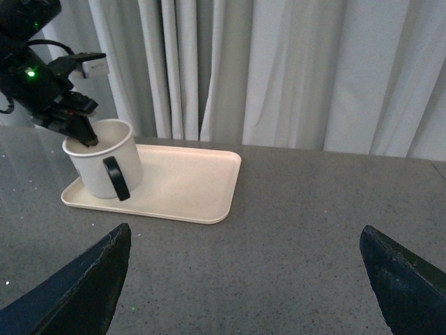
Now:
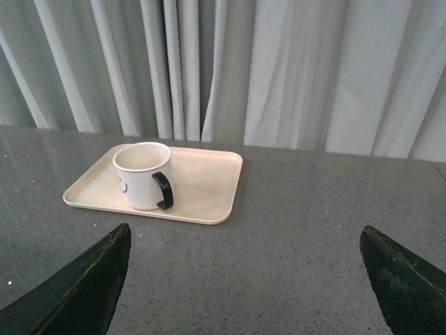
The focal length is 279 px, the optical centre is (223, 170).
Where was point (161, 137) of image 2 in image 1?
[159, 136]
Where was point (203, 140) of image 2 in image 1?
[202, 140]
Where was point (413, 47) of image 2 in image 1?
[411, 46]
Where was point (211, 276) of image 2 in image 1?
[209, 276]
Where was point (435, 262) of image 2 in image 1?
[433, 260]
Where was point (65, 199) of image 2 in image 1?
[63, 199]
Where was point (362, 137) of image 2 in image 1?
[360, 136]
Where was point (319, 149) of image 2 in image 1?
[318, 148]
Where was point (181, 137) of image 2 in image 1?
[180, 137]
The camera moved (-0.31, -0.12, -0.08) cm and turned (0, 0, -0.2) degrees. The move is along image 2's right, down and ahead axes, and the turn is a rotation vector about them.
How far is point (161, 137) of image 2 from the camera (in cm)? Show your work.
Same point in image 1: (159, 136)
Lens distortion: small
Without the rotation = (159, 136) rotated by (0, 0, 0.2) degrees = (159, 136)
Disparity in x = 159 − 161 = -2 px, too small to triangulate
Depth ≈ 71.8 cm
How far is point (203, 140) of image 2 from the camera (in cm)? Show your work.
Same point in image 1: (202, 140)
Lens distortion: small
Without the rotation = (202, 140) rotated by (0, 0, 0.2) degrees = (202, 140)
Disparity in x = 202 − 203 = -1 px, too small to triangulate
Depth ≈ 69.9 cm
